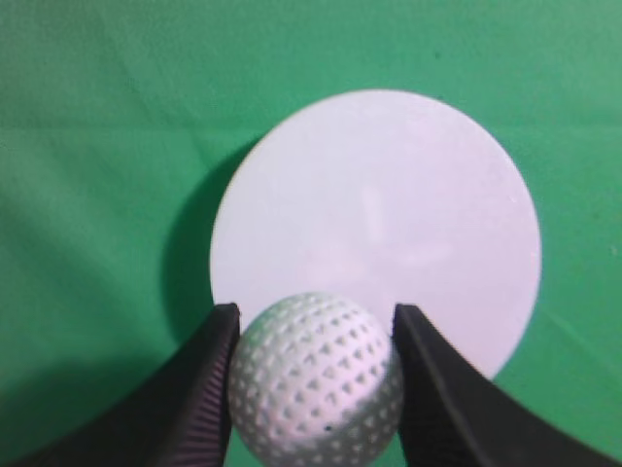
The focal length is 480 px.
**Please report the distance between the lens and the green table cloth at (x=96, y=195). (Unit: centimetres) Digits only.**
18.3

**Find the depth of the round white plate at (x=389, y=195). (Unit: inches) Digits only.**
6.7

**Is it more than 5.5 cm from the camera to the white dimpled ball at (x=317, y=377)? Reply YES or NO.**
YES

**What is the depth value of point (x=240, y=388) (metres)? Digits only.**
0.096

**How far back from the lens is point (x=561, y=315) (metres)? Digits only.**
0.177

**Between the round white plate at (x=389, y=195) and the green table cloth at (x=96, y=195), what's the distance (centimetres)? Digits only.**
11.0

